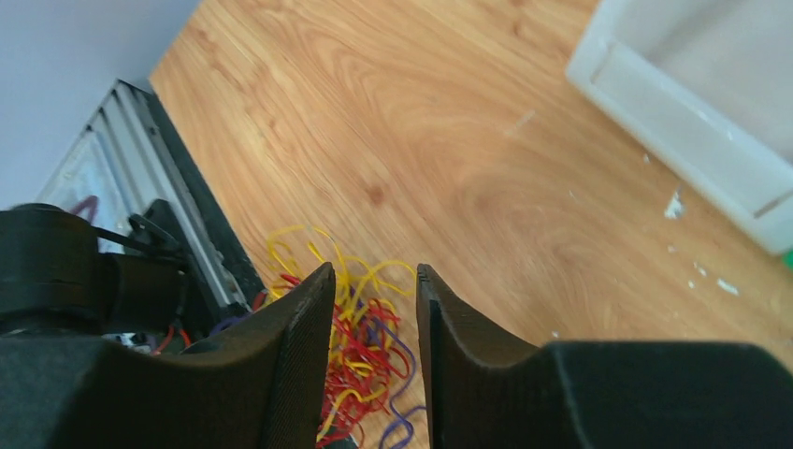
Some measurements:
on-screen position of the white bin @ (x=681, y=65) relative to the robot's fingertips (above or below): Above.
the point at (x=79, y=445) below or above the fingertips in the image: Below.
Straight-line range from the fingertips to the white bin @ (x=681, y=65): 19.3 centimetres.
